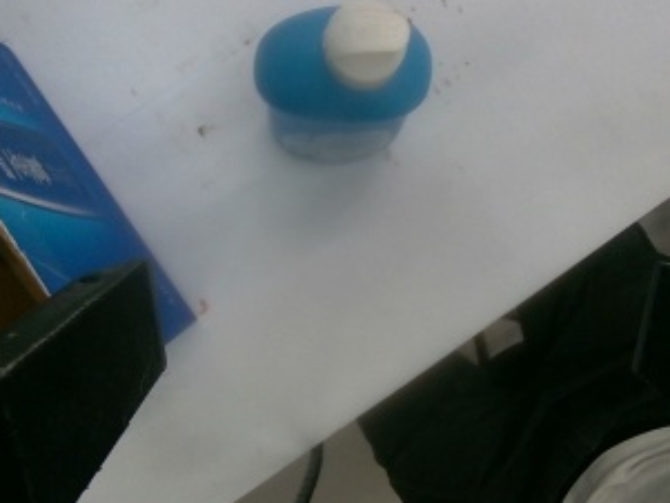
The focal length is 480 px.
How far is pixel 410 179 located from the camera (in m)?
0.39

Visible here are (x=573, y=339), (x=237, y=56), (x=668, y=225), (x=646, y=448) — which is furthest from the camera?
(x=668, y=225)

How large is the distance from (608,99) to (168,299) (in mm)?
383

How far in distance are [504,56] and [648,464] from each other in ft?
1.34

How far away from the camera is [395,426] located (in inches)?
21.79

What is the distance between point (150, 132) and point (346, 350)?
228mm

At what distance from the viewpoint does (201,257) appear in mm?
380

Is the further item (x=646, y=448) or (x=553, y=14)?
(x=646, y=448)

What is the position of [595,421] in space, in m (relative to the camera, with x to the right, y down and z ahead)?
(0.276, 0.181, 0.499)

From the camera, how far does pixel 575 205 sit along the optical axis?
39.5 centimetres

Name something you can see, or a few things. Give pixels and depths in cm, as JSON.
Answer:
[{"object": "blue bottle", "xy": [343, 81], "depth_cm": 20.1}]

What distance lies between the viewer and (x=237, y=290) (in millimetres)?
383

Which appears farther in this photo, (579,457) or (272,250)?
(579,457)

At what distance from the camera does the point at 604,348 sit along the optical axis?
520mm

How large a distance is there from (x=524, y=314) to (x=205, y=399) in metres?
0.39

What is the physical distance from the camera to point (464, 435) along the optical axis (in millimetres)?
520

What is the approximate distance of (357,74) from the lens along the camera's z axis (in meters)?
0.20

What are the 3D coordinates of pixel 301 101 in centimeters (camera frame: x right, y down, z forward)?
(-1.5, -6.7, 21.8)
